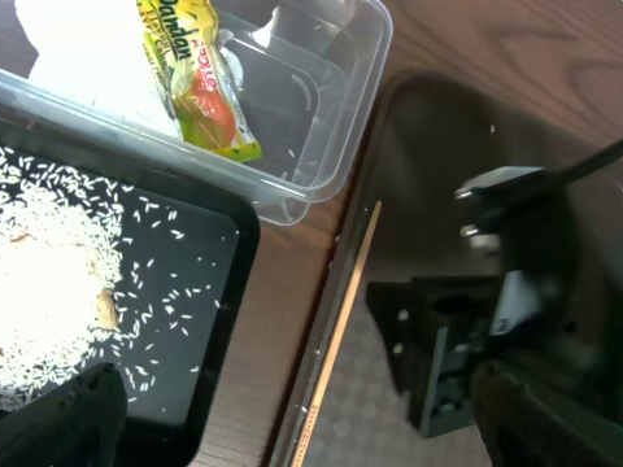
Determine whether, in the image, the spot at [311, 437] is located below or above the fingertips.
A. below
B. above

A.

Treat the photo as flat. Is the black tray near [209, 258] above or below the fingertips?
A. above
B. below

A.

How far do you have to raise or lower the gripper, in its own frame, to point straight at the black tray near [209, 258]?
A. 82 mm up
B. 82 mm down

B.

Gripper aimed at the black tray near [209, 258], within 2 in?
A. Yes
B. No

B.

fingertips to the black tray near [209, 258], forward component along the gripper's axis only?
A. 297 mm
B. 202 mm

B.

